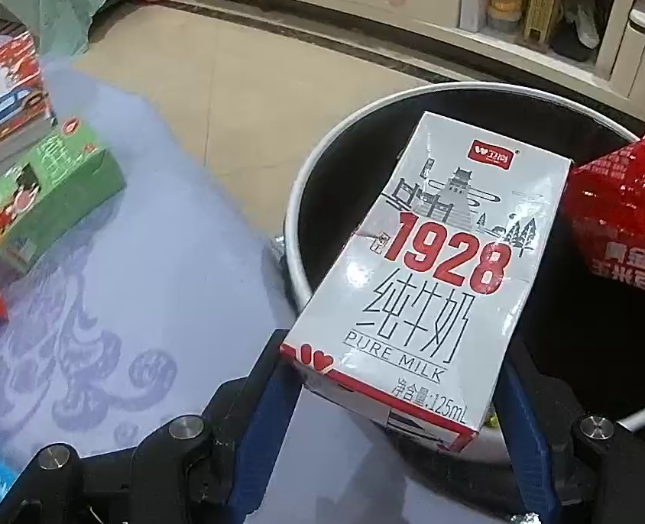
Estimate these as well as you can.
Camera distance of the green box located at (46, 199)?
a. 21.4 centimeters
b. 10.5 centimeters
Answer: a
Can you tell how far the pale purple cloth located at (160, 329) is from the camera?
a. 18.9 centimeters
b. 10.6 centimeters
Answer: a
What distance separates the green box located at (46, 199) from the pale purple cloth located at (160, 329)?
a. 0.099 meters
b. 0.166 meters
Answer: a
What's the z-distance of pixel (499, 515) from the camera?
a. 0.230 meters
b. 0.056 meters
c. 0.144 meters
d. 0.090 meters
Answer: c
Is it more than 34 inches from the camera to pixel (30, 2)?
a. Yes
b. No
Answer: a
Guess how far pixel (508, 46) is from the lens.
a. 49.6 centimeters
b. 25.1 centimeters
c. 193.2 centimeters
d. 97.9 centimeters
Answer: d
